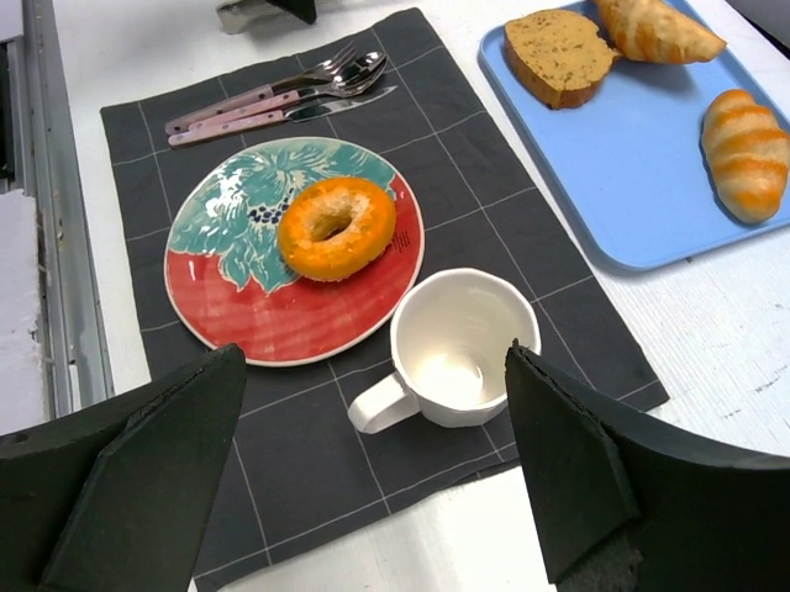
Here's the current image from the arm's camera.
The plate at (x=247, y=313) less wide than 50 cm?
yes
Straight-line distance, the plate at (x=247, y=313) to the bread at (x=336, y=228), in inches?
about 4.0 in
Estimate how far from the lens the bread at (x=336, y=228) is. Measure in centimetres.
about 39.5 cm
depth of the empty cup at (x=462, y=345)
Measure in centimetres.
about 34.3 cm
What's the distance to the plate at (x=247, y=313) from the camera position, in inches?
about 15.5 in
